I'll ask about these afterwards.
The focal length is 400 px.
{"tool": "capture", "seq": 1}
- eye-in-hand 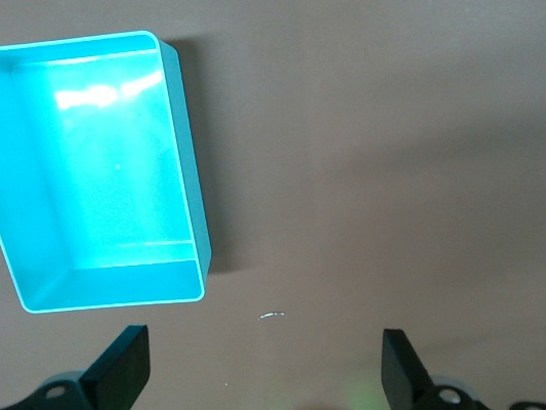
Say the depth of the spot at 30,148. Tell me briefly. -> Roughly 55 centimetres from the viewpoint.
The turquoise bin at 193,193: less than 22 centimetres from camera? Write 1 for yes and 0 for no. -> 0
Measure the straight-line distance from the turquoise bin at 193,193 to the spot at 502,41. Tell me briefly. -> approx 44 centimetres
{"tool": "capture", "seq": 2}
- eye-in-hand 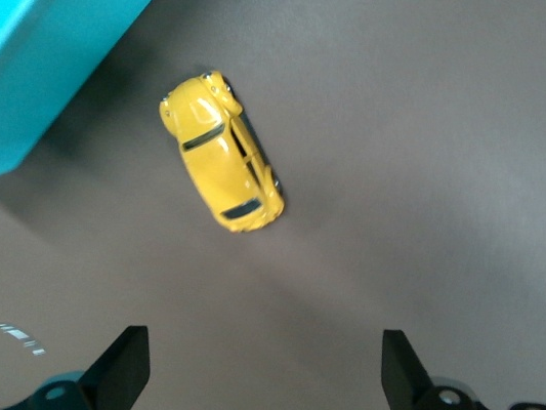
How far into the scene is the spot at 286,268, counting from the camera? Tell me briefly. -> 29 centimetres, roughly.
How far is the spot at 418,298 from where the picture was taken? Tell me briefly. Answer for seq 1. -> The spot at 418,298 sits about 61 centimetres away.
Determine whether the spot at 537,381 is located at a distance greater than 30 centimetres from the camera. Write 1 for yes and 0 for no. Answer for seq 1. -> 1
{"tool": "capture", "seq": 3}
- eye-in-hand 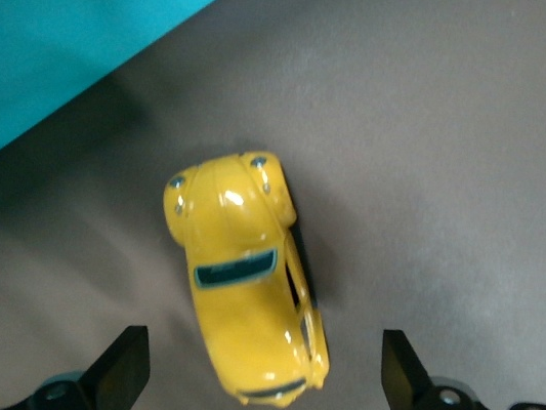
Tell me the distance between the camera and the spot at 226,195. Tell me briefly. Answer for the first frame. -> That's 57 centimetres.
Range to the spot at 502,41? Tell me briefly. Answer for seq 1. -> I'd estimate 49 centimetres.
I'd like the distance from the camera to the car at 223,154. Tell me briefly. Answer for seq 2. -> Roughly 24 centimetres from the viewpoint.
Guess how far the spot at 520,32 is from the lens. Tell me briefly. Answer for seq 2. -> Roughly 23 centimetres from the viewpoint.
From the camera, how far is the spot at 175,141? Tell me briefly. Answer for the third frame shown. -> It's about 16 centimetres away.
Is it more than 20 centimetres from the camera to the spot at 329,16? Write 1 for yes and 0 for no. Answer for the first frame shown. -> 1
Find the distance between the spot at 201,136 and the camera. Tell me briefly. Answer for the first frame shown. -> 55 centimetres or so.
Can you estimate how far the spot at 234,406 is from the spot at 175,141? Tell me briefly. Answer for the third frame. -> Close to 13 centimetres.
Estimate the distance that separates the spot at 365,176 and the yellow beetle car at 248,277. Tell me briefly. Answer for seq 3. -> 6 centimetres
